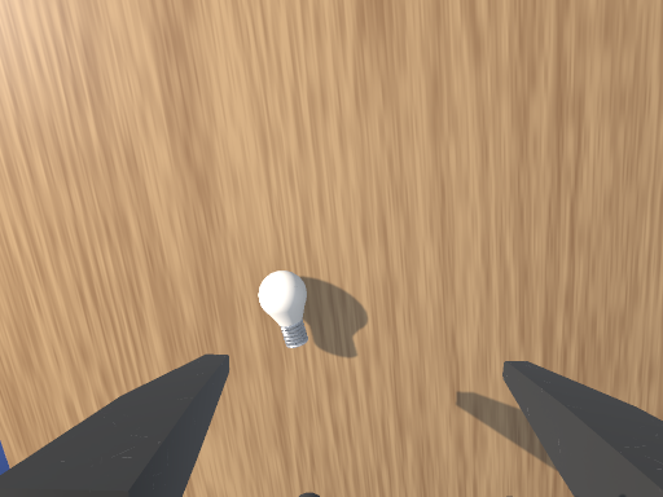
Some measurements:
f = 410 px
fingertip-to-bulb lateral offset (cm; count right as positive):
-3.4
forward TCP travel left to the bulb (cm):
4.1
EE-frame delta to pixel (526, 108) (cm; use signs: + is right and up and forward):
[7.9, 9.8, 6.4]
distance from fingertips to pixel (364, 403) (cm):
8.8
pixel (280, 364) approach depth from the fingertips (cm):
6.5
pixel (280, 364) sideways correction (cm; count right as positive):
-4.0
